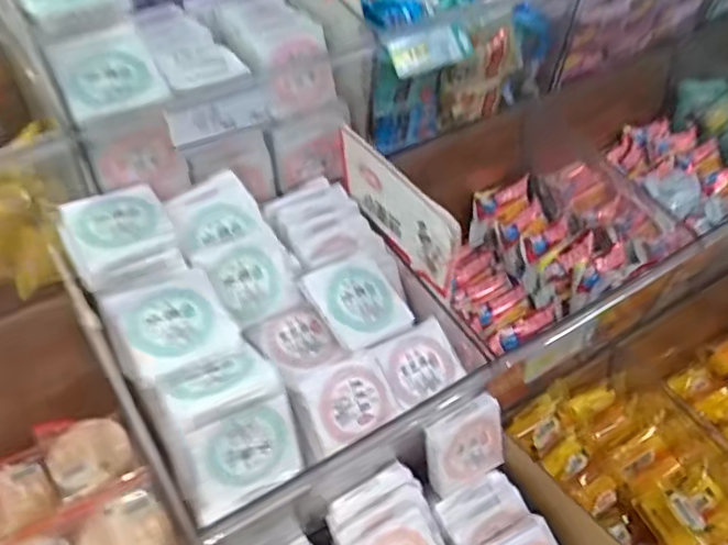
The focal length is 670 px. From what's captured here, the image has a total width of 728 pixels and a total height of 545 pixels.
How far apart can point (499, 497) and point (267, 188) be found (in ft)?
1.317

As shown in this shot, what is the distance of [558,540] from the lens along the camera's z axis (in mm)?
652

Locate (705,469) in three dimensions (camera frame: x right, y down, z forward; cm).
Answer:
(38.0, 22.0, 74.6)

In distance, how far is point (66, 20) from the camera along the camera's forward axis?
0.560 m

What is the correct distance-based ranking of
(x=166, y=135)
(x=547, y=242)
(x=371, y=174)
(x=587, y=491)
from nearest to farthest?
(x=166, y=135) < (x=371, y=174) < (x=587, y=491) < (x=547, y=242)

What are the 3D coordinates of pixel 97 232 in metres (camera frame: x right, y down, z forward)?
(-0.226, -0.034, 0.568)

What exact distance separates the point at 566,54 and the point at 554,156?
0.135 meters

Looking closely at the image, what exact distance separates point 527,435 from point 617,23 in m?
0.571

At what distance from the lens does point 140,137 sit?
1.940 ft

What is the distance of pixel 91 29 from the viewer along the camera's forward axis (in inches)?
22.66

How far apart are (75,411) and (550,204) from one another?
681 millimetres

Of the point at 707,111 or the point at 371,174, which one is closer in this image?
the point at 371,174

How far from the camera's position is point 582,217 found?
0.904 metres

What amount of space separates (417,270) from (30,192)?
15.51 inches

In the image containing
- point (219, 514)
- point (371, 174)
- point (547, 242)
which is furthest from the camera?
point (547, 242)

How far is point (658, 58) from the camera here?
99.7 centimetres

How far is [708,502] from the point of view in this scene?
72.7 centimetres

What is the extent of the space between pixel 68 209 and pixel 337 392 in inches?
11.28

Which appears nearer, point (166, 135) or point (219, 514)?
point (219, 514)

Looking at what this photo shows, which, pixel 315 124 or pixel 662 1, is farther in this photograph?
pixel 662 1

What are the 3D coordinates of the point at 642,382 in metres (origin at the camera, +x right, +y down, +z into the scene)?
(0.350, 0.139, 0.841)

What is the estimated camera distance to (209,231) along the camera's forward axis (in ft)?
2.087

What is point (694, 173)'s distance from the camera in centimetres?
96.8
